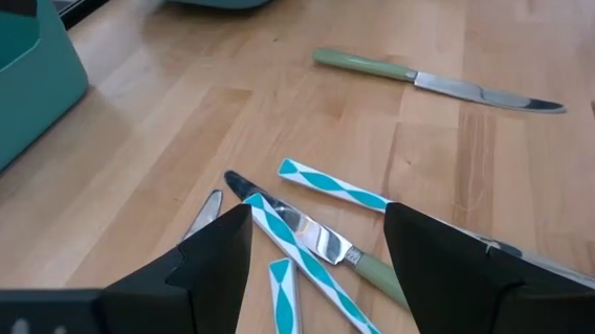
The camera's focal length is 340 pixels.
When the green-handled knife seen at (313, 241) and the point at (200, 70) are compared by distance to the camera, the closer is the green-handled knife seen at (313, 241).
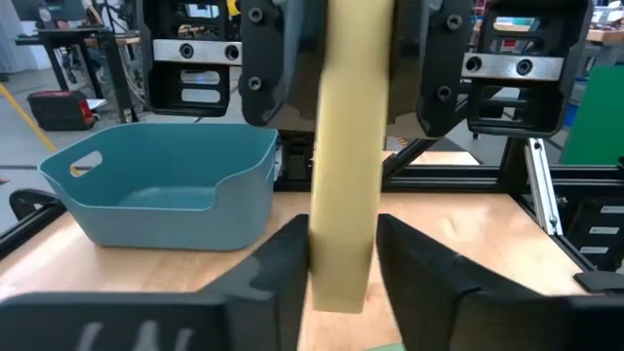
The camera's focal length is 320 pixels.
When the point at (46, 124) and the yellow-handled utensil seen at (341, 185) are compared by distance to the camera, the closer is the yellow-handled utensil seen at (341, 185).
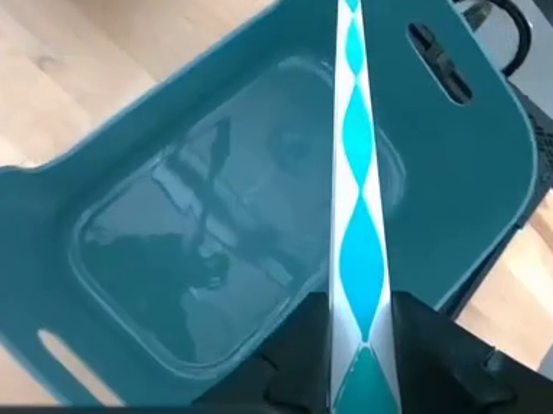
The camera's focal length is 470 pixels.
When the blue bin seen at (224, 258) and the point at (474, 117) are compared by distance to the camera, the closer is the point at (474, 117).
